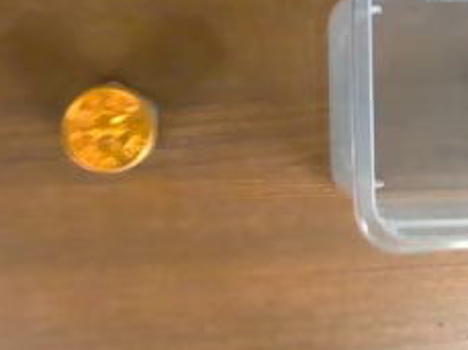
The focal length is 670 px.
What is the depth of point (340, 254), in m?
0.376
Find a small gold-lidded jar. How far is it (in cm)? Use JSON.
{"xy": [109, 121], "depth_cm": 30.1}
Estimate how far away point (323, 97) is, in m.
0.371
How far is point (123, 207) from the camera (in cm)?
35.4
